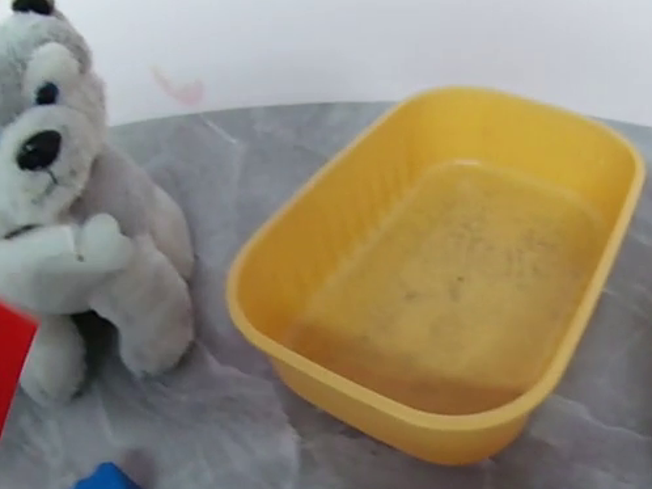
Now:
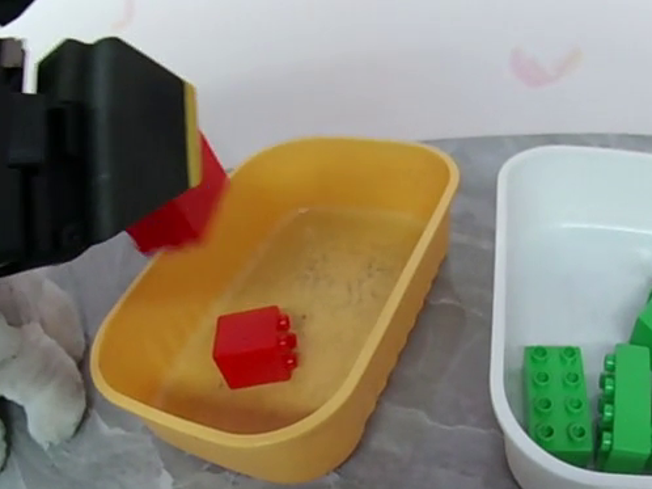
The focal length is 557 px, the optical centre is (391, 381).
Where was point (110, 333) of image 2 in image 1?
[251, 262]
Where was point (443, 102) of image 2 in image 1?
[604, 82]
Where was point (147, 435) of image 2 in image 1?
[268, 381]
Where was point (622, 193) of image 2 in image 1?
out of view
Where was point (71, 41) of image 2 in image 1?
moved
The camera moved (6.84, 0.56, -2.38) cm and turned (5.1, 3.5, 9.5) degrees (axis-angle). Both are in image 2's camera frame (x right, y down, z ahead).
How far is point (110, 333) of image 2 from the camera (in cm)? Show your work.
In image 1: (251, 262)
Lens distortion: too large to triangulate
Estimated depth ≈ 28.4 cm
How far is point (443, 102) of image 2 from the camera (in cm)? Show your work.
In image 1: (604, 82)
Lens distortion: too large to triangulate
Estimated depth ≈ 44.5 cm
